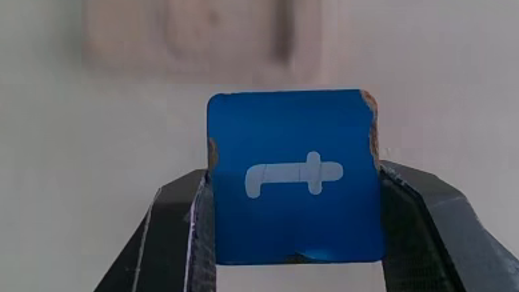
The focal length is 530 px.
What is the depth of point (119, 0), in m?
0.127
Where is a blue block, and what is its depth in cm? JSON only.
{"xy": [295, 178], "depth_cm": 9.3}
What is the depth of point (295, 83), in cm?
13.5
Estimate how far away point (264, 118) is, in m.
0.097
